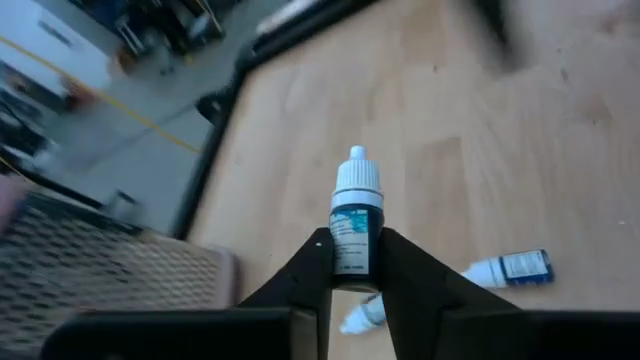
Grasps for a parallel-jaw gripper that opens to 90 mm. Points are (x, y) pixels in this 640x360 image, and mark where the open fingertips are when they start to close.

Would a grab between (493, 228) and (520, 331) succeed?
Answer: Yes

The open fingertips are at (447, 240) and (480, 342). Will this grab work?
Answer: No

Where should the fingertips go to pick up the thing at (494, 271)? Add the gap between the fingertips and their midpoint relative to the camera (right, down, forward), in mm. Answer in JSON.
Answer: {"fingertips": [[501, 244], [520, 308]], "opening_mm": 39, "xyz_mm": [113, 55, 192]}

